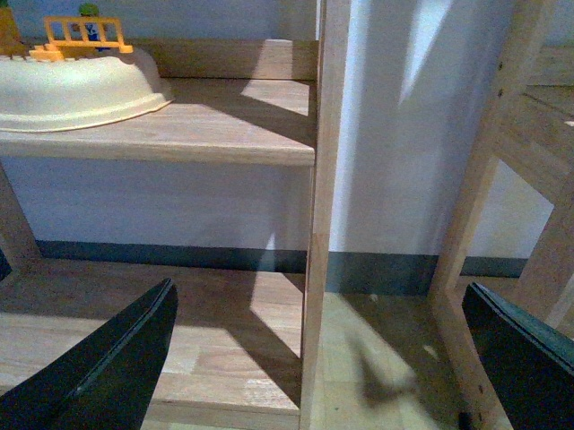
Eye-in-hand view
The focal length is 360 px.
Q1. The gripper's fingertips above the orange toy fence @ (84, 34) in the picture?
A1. No

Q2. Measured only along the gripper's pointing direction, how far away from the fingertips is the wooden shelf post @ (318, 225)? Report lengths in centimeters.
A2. 21.1 centimeters

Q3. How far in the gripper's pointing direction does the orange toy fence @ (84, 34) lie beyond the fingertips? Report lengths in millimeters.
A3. 351 millimeters

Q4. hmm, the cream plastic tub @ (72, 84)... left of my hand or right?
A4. Left

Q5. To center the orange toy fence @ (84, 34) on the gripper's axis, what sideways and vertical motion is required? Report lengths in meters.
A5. 0.225 meters to the left / 0.052 meters up

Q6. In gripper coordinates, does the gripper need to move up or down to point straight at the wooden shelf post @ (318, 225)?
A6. Down

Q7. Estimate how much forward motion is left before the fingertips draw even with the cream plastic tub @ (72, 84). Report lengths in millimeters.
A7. 264 millimeters

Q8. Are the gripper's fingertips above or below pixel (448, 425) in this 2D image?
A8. Above

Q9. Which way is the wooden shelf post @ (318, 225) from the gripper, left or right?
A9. Right

